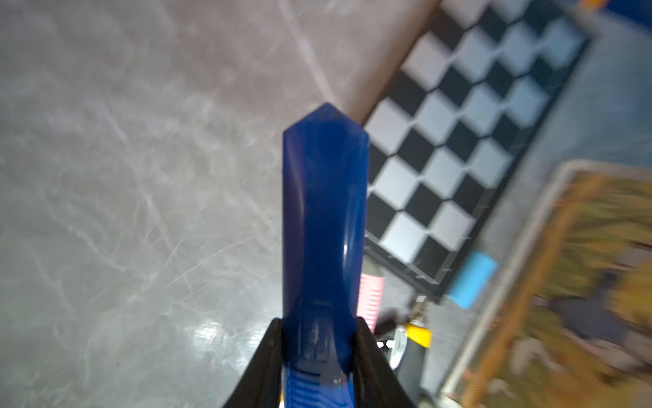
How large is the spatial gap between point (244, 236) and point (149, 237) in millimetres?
91

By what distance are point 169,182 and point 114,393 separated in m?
0.204

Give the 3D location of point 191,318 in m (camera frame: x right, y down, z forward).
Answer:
(-0.132, 0.113, 0.234)

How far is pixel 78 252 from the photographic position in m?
0.218

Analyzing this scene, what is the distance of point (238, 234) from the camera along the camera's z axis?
23.8 cm

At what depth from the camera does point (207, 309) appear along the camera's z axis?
236 millimetres

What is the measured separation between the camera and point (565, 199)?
0.293m

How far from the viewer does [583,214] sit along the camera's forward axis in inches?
11.07

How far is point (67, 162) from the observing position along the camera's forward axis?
215mm

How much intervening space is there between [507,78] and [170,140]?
1.149 feet

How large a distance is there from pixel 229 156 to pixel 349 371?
0.210 m

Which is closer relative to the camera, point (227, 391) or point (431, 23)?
point (431, 23)

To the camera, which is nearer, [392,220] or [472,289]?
[392,220]

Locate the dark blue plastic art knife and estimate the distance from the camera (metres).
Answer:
(323, 212), 0.071 metres

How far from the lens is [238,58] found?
0.232 meters

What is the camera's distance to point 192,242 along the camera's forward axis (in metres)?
0.232

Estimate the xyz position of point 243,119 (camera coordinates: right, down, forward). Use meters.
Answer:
(-0.078, -0.077, 0.235)
